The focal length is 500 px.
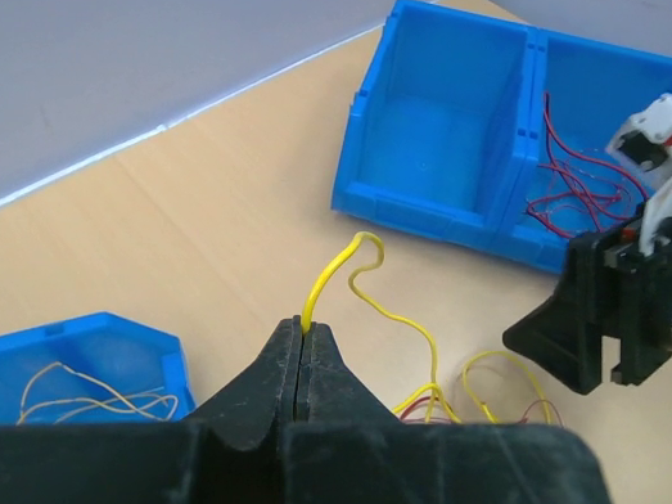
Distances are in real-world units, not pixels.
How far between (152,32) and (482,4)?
510 mm

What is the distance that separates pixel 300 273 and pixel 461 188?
203 mm

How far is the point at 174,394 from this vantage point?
0.34 m

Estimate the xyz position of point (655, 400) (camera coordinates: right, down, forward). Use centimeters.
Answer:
(27.1, 12.6, 42.2)

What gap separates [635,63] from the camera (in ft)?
1.72

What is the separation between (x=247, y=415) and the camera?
79mm

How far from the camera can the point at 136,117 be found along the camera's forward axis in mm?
540

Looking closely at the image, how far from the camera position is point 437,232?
1.533 feet

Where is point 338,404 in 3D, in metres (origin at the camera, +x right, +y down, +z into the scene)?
(0.000, 0.026, 0.084)

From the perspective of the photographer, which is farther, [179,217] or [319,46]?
[319,46]

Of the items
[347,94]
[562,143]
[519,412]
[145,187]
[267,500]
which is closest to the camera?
[267,500]

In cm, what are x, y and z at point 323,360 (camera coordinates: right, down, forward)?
(-0.3, 2.3, 10.8)

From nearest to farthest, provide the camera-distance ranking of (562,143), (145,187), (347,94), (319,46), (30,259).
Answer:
1. (30,259)
2. (145,187)
3. (562,143)
4. (347,94)
5. (319,46)

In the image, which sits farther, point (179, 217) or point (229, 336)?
point (179, 217)

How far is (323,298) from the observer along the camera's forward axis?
1.484ft

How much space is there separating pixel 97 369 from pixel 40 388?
40 mm

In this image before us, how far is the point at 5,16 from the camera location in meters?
0.39

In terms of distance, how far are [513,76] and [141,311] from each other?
0.44 meters

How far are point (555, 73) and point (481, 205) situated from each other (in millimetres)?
184

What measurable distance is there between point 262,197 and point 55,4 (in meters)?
0.24

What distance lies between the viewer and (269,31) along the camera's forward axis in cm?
59.2

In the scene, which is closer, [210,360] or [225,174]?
[210,360]

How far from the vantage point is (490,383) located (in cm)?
41.8
